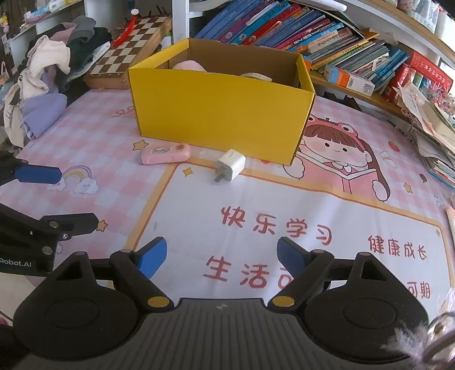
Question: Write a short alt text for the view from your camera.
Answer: Robot grippers reach over a cartoon-printed table holding an open box, with two small objects in front of it and a row of books behind.

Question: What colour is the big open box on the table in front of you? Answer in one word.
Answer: Yellow

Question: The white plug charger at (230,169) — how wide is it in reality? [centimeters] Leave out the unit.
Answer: 3.1

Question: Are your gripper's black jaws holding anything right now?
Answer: No, they're empty.

